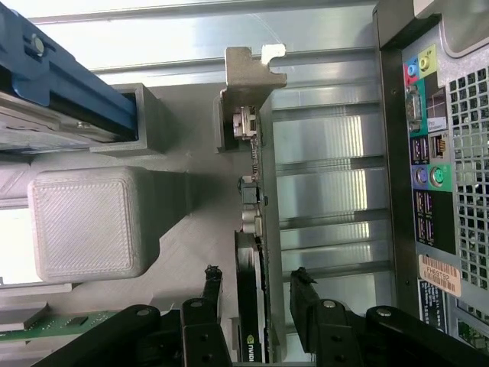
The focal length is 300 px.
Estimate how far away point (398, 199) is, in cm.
20.7
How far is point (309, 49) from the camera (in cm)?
21.7
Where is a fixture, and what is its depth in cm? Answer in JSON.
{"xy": [87, 221], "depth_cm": 7.3}
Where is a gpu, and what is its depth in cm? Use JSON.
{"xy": [260, 221], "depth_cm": 14.3}
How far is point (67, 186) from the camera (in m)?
0.073
